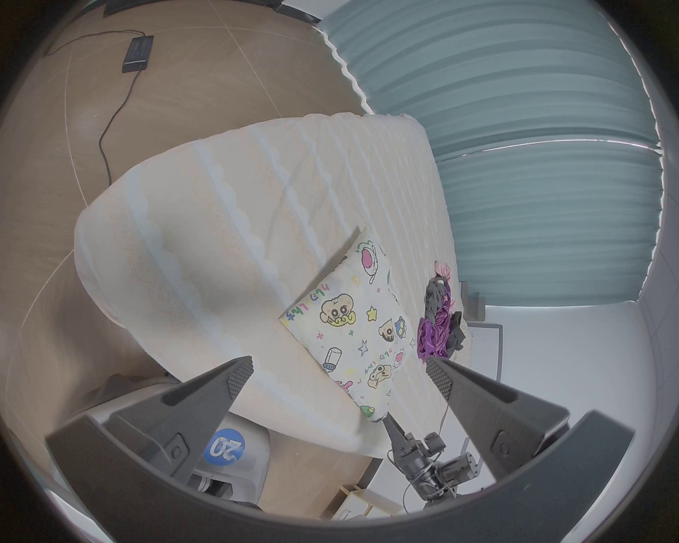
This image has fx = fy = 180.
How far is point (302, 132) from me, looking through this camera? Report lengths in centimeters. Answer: 22.8 centimeters
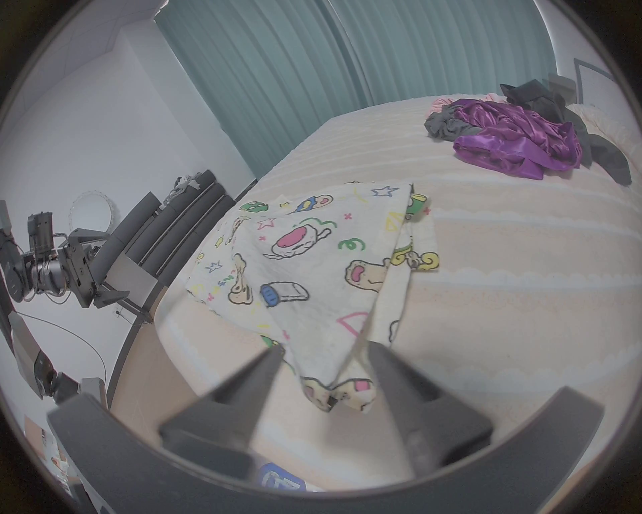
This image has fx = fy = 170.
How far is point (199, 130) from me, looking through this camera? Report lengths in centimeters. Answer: 134.3 centimeters
